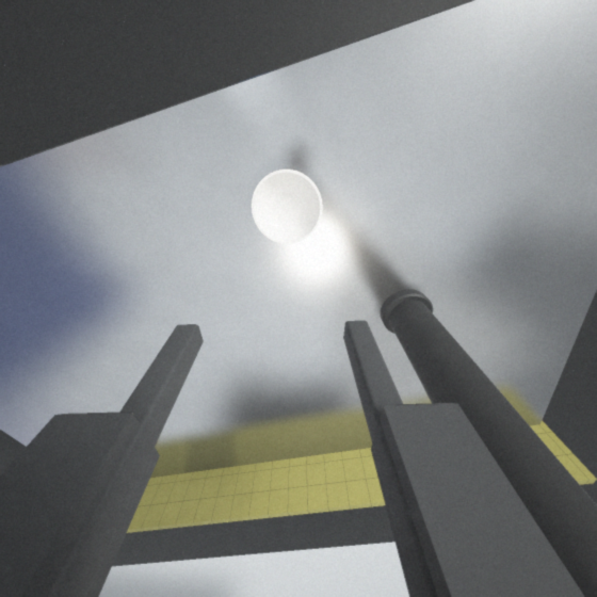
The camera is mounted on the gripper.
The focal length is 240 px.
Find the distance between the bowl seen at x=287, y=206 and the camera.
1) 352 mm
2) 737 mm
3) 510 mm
1
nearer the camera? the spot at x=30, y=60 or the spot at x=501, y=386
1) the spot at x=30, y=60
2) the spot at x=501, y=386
2
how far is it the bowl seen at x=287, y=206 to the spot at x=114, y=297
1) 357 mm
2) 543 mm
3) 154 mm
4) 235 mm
1
